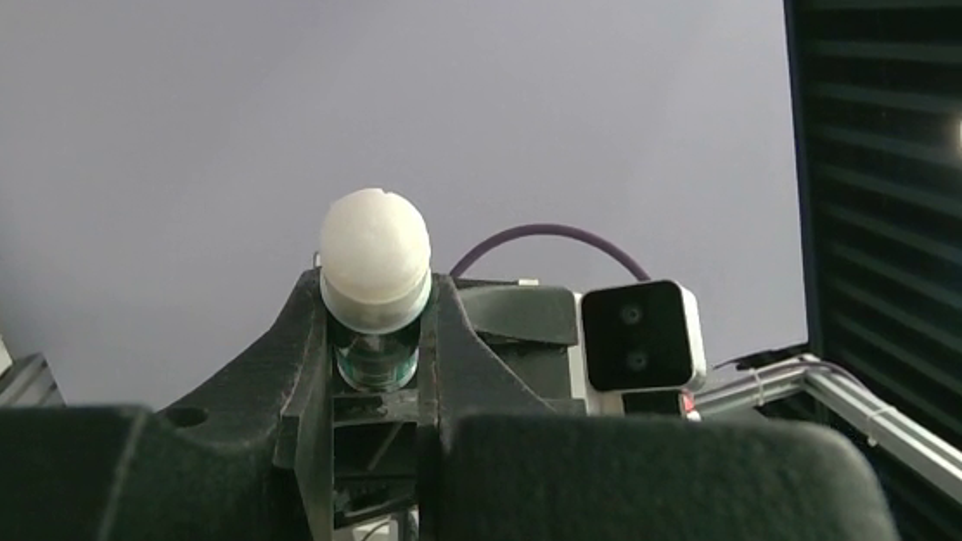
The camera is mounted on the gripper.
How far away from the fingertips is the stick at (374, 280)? around 4.7 centimetres
